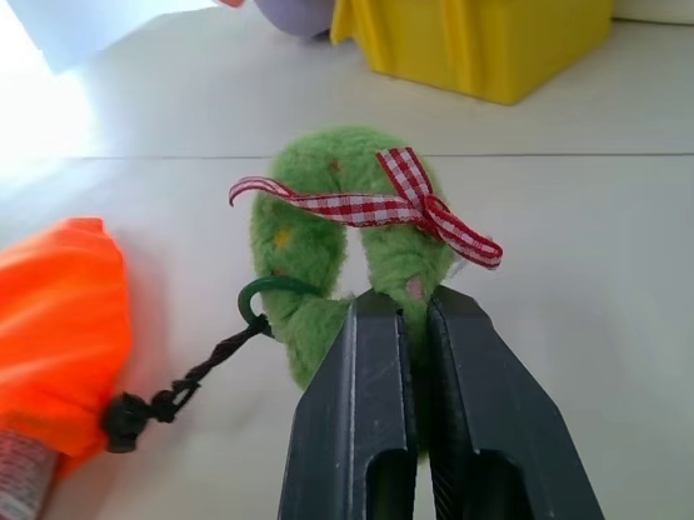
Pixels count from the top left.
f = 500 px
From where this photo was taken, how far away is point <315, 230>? 0.120 m
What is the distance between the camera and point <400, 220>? 0.094 m
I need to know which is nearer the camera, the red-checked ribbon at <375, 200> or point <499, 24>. the red-checked ribbon at <375, 200>
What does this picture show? A dark gripper holds a fuzzy green wreath-shaped item with a checked bow above a pale surface, with an orange fabric item, a yellow object and a purple object nearby.
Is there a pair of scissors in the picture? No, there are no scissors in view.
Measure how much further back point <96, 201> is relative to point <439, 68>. 0.052 m
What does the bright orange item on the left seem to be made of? Thin fabric
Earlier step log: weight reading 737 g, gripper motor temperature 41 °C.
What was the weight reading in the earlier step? 737 g
